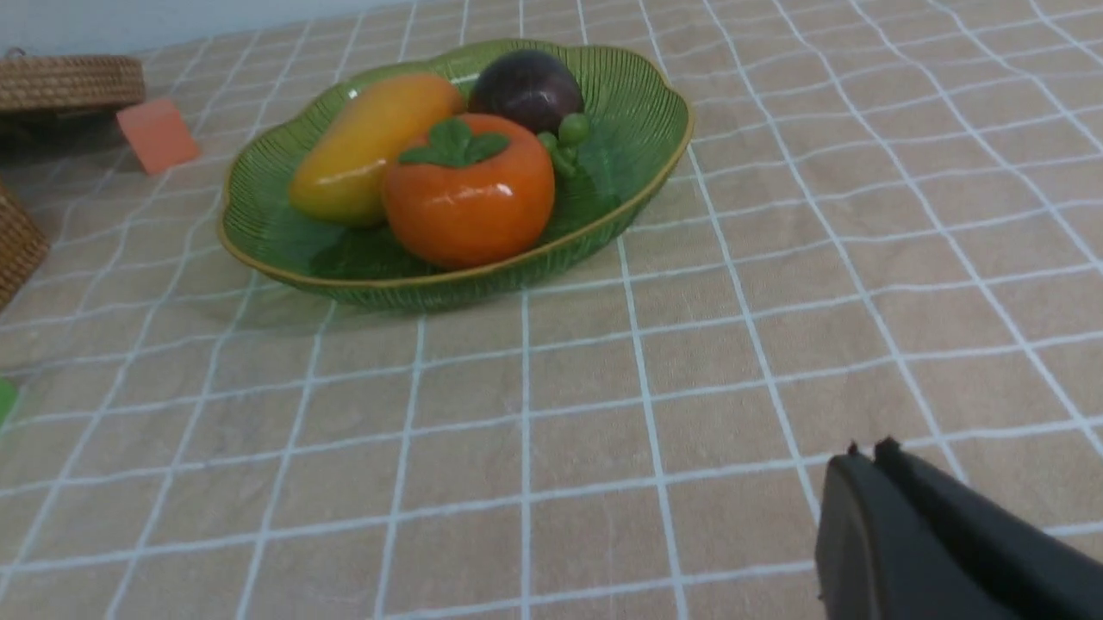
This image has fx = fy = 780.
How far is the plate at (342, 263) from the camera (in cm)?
38.6
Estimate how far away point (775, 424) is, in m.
0.289
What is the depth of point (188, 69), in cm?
69.5
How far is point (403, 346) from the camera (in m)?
0.358
